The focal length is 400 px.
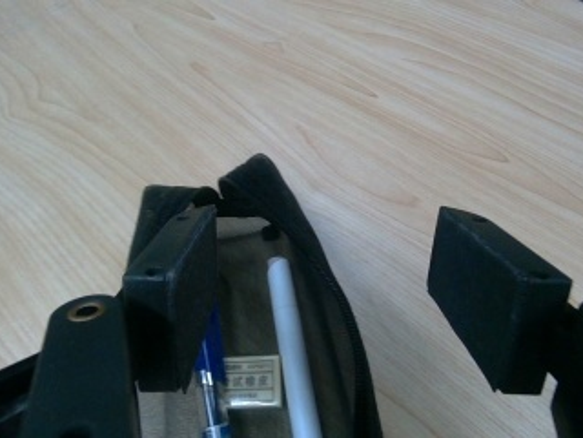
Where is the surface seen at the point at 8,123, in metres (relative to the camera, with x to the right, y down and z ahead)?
(-0.224, -0.076, 0.307)

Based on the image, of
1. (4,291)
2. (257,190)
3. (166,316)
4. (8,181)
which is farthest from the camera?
(8,181)

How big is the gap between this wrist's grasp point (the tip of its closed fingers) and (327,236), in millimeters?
118

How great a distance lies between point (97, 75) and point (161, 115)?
0.085 meters

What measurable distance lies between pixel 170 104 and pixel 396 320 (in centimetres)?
22.4

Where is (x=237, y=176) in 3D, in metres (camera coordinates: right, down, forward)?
(-0.024, -0.019, 0.180)

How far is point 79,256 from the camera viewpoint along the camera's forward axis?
0.775ft

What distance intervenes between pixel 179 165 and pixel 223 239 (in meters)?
0.070

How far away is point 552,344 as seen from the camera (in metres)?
0.072

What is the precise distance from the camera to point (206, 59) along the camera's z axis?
327 mm

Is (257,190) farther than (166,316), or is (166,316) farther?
(257,190)

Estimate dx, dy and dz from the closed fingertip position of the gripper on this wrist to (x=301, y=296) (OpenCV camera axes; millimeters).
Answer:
(-2, 34, 97)

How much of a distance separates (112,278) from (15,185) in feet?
0.378

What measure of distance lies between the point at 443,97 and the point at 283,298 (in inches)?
7.36

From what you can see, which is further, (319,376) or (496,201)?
(496,201)

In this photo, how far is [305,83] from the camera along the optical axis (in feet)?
0.988

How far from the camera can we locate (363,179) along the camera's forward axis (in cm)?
24.9

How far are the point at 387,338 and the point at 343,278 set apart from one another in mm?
38

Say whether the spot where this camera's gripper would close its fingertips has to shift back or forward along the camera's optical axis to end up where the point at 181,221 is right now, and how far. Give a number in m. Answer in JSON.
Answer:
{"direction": "back", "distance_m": 0.020}

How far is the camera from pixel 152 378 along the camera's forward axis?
0.073 metres

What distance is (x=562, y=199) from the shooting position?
23.0 centimetres

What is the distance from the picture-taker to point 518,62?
29.4 centimetres

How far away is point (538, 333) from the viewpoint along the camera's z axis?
0.072 m

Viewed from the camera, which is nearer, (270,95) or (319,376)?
(319,376)

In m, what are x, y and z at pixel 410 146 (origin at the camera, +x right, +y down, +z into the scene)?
(0.078, -0.047, 0.260)

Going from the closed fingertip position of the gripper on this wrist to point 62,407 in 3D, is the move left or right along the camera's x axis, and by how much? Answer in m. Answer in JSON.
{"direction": "left", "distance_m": 0.036}

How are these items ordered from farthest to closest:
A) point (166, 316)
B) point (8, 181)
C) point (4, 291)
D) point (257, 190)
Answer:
point (8, 181) > point (4, 291) > point (257, 190) > point (166, 316)
